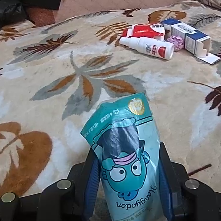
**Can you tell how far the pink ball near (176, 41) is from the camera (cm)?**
30.1

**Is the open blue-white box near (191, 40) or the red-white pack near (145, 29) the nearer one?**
open blue-white box

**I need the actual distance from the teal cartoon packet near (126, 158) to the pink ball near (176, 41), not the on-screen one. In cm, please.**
27.3

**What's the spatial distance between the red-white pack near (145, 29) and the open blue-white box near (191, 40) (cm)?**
9.1

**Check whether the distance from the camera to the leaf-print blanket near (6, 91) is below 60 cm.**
Yes

